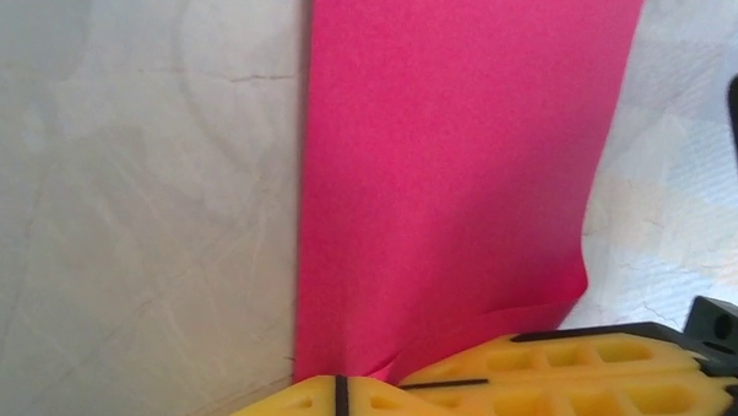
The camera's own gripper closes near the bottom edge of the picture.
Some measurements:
In which direction and by how much should the end effector translate sideways to align with the pink paper at (472,44)? I need it in m. Digits only. Count right as positive. 0.023
How much further along its pointing direction must the tool tip go to reach the level of the pink paper at (472,44)? I need it in m. Digits only. 0.021
Based on the hand-eye camera, up or down to aim at the pink paper at (472,44)? up
